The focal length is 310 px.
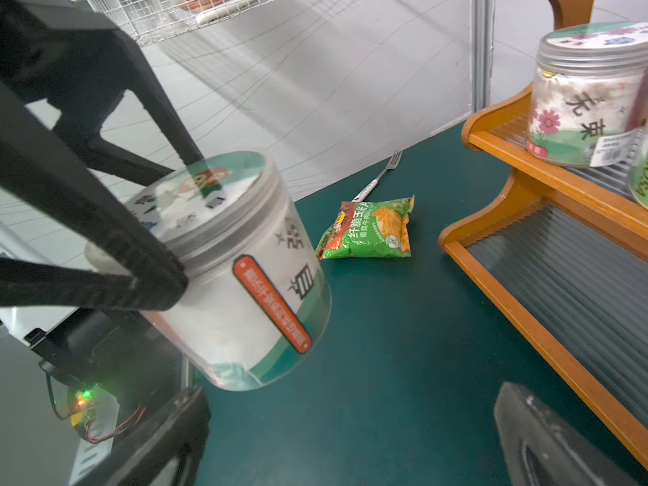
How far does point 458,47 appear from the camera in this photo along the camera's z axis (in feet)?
2.016

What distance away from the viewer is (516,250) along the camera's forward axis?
0.399 meters

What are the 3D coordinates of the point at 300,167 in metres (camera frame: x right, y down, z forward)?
(-0.046, -0.150, 0.644)

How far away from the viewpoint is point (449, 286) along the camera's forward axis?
0.400 m

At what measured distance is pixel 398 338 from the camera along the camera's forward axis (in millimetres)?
369

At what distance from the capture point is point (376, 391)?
0.332 m

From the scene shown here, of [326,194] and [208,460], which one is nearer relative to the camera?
[208,460]

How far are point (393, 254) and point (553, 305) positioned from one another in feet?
0.649

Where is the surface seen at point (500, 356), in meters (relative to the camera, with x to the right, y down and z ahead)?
(0.190, 0.113, 0.319)

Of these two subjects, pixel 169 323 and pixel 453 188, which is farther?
pixel 453 188

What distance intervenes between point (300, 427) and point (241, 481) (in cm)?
6.8

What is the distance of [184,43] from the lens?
488 millimetres

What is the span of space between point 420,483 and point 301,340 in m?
0.211

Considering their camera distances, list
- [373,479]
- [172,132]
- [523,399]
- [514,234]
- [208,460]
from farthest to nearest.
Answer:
1. [514,234]
2. [208,460]
3. [373,479]
4. [172,132]
5. [523,399]

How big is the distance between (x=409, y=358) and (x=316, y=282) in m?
0.236

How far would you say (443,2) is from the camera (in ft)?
1.849

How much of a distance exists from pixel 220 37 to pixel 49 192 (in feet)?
1.687

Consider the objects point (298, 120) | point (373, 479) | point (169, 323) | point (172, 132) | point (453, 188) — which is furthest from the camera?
point (298, 120)

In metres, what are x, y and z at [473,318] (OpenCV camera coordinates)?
(0.180, 0.084, 0.359)

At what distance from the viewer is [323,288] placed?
0.167 meters

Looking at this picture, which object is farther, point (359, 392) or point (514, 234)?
point (514, 234)

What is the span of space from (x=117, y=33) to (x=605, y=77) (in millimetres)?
302

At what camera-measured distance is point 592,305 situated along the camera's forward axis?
0.323 meters
